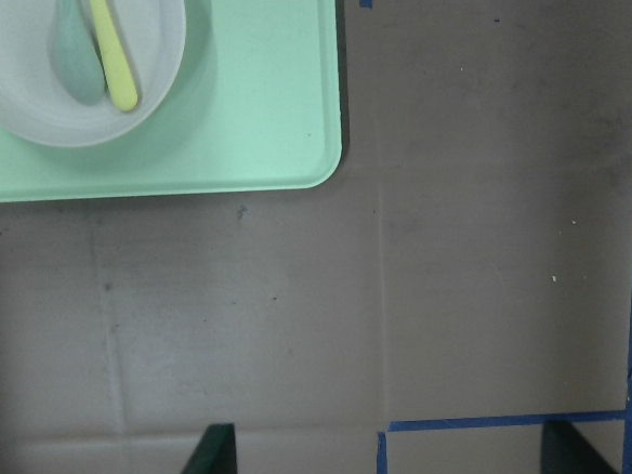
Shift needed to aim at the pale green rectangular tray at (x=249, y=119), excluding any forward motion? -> Left by 0.098 m; up by 0.146 m
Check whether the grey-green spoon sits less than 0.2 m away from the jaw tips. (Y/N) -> N
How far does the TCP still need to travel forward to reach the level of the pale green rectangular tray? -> Roughly 0.283 m
